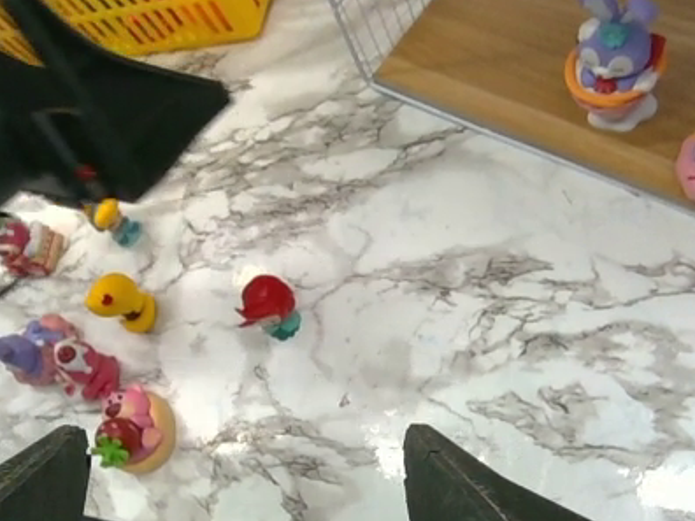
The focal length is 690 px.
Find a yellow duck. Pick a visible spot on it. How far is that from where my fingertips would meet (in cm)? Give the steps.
Where the fingertips would meet: at (243, 440), depth ~ 14.9 cm
Yellow duck: at (113, 297), depth ~ 50.8 cm
Ahead = object depth - fingertip depth = 50.8 - 14.9 = 35.9 cm
Right of the fingertips ~ -11.1 cm
Down from the fingertips ~ -5.8 cm
Total distance = sqrt(ahead**2 + right**2 + down**2) = sqrt(35.9**2 + (-11.1)**2 + (-5.8)**2) = 38.0 cm
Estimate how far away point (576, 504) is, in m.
0.372
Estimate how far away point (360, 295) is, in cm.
47.6
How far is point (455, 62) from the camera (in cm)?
49.2
